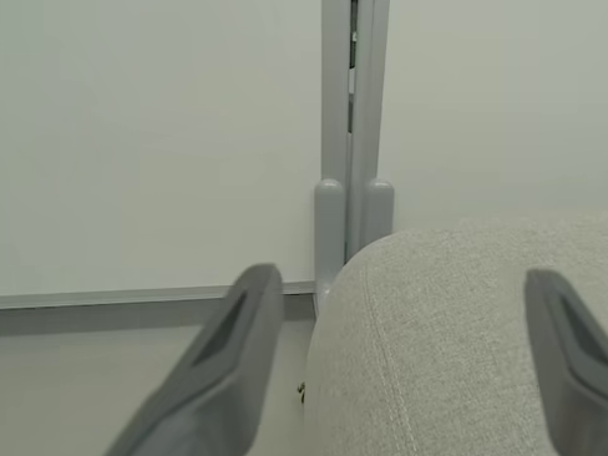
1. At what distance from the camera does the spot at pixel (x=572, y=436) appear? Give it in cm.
Approximately 8.1cm.
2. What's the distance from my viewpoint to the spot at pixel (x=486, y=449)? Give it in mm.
About 271mm.
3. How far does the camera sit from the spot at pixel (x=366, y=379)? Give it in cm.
Estimated at 35.3cm.
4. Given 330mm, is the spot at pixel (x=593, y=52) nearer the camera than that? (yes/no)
no
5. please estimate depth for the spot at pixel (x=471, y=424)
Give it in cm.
Its depth is about 28.6cm.
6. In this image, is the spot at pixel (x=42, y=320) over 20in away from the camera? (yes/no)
yes
